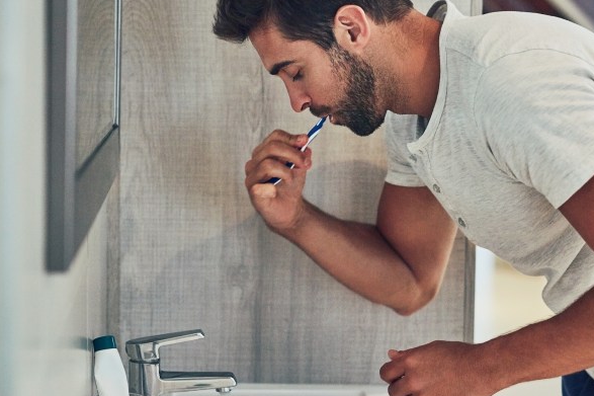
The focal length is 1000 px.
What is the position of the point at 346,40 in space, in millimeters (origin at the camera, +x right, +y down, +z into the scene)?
(66, -210, 1330)

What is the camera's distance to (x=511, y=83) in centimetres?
115

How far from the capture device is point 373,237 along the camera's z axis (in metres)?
1.59

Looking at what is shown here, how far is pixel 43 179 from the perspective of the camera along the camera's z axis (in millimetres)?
680

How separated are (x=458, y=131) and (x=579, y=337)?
299 millimetres

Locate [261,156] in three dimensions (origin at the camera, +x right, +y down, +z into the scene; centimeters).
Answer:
(-5, -6, 149)

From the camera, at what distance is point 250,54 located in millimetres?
1583

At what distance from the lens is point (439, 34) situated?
1314mm

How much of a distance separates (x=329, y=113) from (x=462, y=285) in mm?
437

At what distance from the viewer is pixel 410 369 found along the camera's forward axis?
127 cm

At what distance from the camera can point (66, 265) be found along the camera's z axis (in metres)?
0.74

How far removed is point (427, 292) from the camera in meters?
1.60

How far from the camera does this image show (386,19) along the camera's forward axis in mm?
1343

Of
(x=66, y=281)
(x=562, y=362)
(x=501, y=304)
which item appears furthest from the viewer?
(x=501, y=304)

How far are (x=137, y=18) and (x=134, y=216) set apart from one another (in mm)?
314

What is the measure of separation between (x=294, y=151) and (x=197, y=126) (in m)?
0.20

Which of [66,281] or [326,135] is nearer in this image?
[66,281]

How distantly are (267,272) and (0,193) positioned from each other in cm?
111

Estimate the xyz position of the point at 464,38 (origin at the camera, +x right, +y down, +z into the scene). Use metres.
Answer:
(0.21, -0.20, 1.24)

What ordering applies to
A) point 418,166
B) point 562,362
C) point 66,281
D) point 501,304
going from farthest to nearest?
1. point 501,304
2. point 418,166
3. point 562,362
4. point 66,281

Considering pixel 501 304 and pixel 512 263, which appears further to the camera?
pixel 501 304

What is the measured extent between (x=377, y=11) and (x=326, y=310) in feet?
1.75

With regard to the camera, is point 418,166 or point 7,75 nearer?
point 7,75
